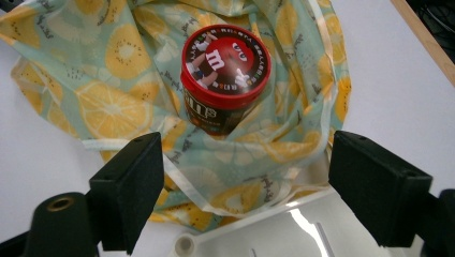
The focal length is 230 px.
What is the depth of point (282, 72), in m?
0.247
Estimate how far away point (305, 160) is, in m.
0.165
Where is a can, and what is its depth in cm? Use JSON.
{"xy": [224, 74], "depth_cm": 16.0}
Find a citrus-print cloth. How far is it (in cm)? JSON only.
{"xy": [114, 40], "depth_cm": 20.4}
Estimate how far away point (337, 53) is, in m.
0.237
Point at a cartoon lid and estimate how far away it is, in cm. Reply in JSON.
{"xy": [226, 59], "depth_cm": 16.4}
